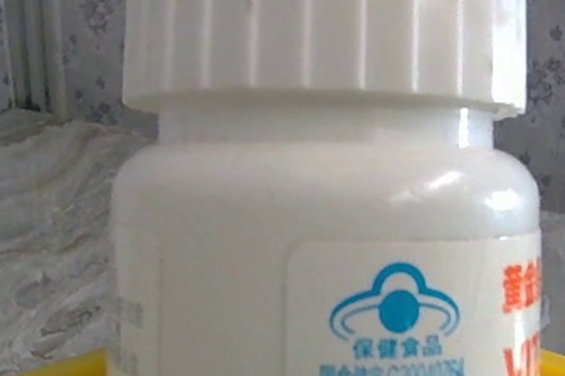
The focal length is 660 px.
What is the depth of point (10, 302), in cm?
42.6
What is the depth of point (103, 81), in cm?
73.7
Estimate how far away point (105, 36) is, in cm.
71.4
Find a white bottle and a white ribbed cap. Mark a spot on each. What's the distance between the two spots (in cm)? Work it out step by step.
White bottle: at (322, 371), depth ≈ 4.9 cm
White ribbed cap: at (389, 2), depth ≈ 5.1 cm
Gap in the image plane ≈ 2.8 cm
Depth gap = 5.1 − 4.9 = 0.2 cm
Total distance = √(gap in the image plane² + depth gap²) = √(2.8² + 0.2²) = 2.8 cm
